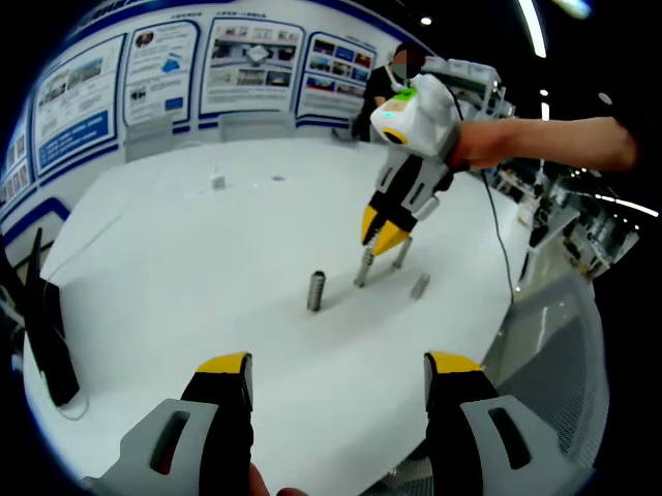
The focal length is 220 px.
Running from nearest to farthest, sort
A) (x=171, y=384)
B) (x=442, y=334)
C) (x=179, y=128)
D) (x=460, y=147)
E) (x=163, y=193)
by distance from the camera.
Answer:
(x=171, y=384) < (x=460, y=147) < (x=442, y=334) < (x=163, y=193) < (x=179, y=128)

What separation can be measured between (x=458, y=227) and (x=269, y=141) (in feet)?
3.036

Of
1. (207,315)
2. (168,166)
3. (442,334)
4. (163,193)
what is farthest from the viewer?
(168,166)

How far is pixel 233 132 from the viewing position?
88.7 centimetres

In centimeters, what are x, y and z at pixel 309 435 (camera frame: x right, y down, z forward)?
(-2.2, 16.1, 14.3)

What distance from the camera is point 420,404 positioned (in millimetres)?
177

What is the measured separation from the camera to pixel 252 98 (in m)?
1.618

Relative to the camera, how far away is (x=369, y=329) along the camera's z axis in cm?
24.9

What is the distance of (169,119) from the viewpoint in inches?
45.64

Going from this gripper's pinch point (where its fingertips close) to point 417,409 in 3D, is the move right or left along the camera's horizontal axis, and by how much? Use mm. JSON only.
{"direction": "right", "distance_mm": 82}

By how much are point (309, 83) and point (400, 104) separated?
2373 mm

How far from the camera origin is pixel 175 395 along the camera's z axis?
13.6 centimetres

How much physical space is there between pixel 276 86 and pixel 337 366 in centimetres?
235.5

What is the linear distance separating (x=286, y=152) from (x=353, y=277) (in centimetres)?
69.5

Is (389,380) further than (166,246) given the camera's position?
No

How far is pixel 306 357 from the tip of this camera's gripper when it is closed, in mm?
109

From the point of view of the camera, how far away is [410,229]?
231mm

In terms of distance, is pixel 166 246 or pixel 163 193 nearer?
pixel 166 246

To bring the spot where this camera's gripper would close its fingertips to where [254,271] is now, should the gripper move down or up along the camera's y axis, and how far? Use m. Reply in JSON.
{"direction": "up", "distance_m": 0.034}

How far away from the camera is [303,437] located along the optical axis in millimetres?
140

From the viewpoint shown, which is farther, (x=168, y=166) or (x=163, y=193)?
(x=168, y=166)

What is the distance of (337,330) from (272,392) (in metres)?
0.103

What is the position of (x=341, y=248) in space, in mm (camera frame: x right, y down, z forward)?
(12, -8, 362)

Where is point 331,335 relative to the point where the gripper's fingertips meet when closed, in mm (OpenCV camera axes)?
(-7, 33, 118)

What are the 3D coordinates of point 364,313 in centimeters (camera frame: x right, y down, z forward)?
(3.8, 7.6, 26.6)

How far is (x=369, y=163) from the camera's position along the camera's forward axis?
0.868 m

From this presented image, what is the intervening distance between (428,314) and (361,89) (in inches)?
112.32
